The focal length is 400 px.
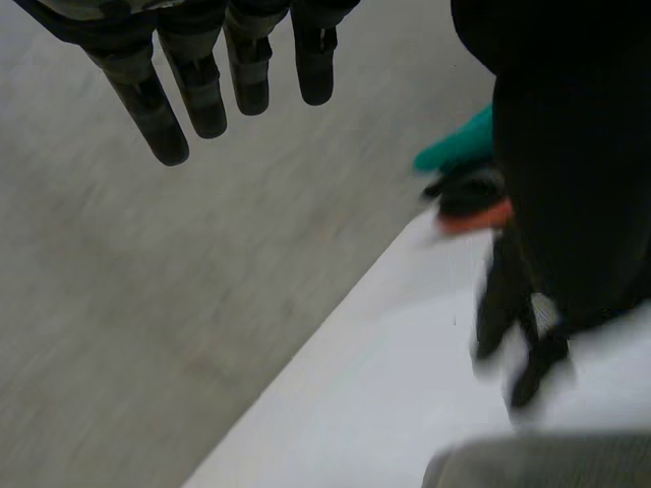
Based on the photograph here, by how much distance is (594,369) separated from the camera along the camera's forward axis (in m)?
0.302

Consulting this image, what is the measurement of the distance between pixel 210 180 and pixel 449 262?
42.3 centimetres

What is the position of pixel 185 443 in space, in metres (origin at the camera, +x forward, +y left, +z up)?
(0.595, 0.212, -0.295)

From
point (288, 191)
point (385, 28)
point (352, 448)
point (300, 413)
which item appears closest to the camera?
point (352, 448)

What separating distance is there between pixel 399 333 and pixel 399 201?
48.6 centimetres

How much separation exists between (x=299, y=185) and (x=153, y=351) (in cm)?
40.3

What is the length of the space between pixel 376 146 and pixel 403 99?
18.9cm

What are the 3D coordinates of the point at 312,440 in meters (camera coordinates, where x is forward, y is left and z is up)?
(0.446, 0.015, -0.217)

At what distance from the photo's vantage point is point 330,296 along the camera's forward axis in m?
0.791

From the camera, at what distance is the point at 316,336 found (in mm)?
706

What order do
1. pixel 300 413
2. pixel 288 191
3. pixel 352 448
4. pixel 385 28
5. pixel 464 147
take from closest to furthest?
pixel 352 448 < pixel 300 413 < pixel 464 147 < pixel 288 191 < pixel 385 28

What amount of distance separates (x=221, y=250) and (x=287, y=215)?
152mm

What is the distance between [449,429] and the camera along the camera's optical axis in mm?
340

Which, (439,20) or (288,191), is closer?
(288,191)

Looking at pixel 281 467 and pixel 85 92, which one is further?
pixel 85 92

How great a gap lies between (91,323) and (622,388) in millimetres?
606

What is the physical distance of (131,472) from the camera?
55.0 cm

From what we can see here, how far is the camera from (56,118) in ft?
1.900

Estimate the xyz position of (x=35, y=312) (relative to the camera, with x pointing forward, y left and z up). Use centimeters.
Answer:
(52.3, 38.5, -8.6)

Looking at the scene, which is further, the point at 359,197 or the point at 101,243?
the point at 359,197

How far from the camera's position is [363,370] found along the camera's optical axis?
503 mm

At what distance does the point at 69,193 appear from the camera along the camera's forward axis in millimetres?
571

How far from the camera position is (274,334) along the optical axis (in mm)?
709
